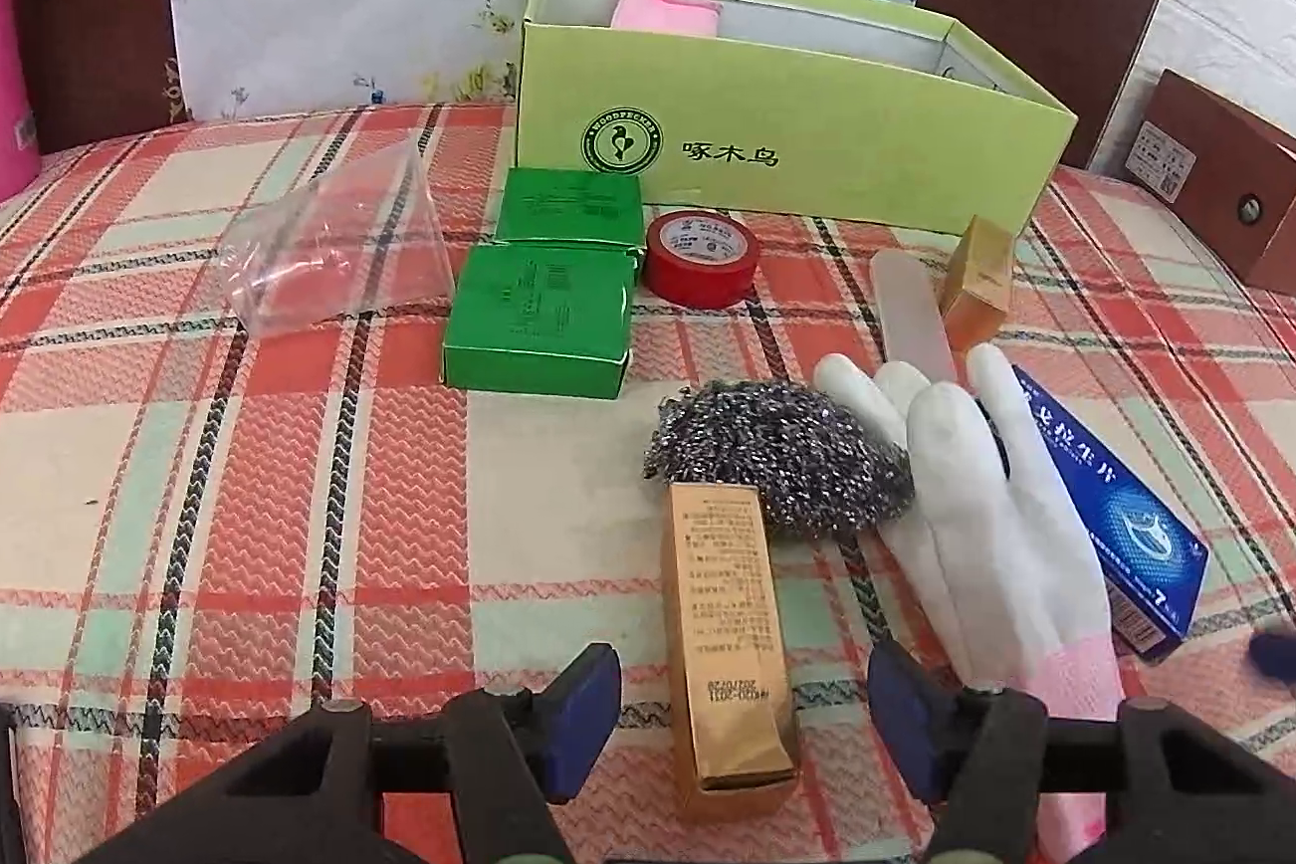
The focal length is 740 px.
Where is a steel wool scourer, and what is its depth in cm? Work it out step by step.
Pixel: (779, 457)
Endpoints: (662, 402), (903, 512)
Size in pixels = sqrt((903 - 662)^2 + (512 - 402)^2) = 265 px
Actual size: about 7.5 cm
Depth = focal length * actual size / size in pixels = 740 * 7.5 / 265 = 20.9 cm
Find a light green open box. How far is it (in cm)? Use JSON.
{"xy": [784, 102], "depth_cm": 29.8}
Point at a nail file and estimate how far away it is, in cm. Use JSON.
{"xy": [909, 307], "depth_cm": 30.8}
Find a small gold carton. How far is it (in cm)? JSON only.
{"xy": [975, 288], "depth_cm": 29.6}
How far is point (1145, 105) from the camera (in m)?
0.528
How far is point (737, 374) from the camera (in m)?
0.265
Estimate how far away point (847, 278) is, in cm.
32.5
